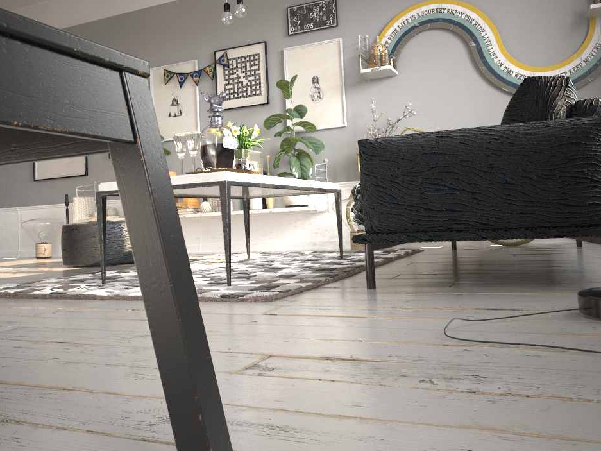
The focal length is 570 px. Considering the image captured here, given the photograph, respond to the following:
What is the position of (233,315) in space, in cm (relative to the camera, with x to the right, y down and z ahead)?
(-21, 28, 178)

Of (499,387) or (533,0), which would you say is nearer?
(499,387)

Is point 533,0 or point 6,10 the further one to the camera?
point 533,0

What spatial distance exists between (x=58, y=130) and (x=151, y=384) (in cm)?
69

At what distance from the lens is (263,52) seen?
5328 mm

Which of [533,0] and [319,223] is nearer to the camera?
[533,0]

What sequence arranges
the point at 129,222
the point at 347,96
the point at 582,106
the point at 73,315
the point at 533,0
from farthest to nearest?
the point at 347,96
the point at 533,0
the point at 582,106
the point at 73,315
the point at 129,222

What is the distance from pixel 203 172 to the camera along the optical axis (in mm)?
2568

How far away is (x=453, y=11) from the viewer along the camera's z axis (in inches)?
181

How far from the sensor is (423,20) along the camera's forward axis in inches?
185

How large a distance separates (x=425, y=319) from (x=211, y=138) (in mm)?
1397

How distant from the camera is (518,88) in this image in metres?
2.22

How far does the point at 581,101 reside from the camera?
2102 millimetres

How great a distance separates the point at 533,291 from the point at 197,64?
14.9 ft

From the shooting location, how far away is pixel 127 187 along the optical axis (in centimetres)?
56

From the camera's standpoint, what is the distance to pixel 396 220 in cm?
212

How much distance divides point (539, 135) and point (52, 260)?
16.6 feet

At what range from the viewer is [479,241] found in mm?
4606

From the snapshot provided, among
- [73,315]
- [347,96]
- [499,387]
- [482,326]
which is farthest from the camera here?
[347,96]

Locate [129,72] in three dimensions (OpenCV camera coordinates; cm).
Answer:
(-17, -15, 55)

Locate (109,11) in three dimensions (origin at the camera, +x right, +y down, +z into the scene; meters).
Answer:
(-2.12, -2.36, 6.11)

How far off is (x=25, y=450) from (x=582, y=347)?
3.32 ft

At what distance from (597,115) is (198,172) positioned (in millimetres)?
1644
